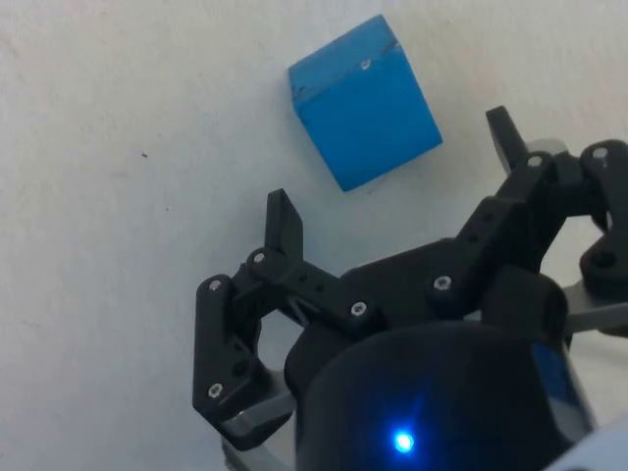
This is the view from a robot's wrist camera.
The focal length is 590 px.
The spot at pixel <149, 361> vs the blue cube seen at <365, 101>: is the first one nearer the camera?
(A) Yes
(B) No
(B)
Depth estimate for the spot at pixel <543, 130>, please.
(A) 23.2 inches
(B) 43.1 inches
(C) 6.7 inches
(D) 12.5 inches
(D)
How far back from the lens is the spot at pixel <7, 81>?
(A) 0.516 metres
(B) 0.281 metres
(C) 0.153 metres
(B)
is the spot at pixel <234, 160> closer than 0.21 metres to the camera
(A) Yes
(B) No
(B)
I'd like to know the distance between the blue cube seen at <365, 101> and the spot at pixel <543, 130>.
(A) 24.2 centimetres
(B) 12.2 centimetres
(B)
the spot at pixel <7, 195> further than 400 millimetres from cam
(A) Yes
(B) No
(B)
